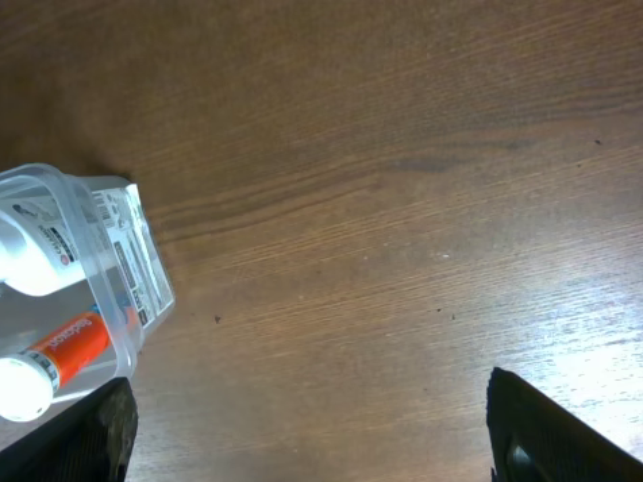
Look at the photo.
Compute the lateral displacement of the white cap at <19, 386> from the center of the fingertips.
left: 0.128m
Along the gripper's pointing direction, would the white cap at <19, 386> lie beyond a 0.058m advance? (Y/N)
Y
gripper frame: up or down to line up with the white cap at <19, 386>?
down
